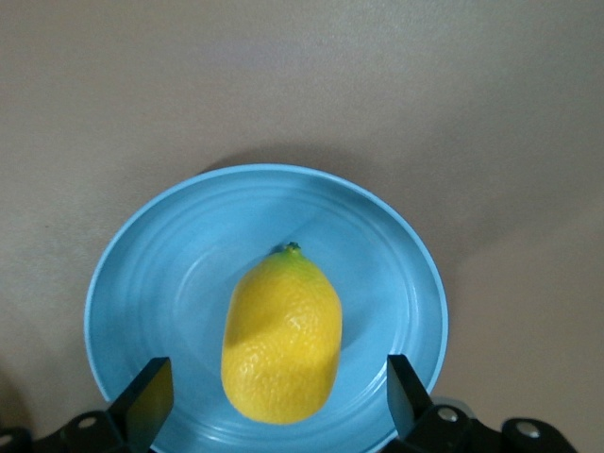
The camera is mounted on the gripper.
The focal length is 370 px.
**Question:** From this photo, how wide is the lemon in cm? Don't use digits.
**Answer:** five centimetres

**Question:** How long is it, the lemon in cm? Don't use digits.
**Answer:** eight centimetres

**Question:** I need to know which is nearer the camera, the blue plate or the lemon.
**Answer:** the lemon

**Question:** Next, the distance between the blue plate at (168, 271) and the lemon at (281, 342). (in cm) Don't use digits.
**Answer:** nine centimetres

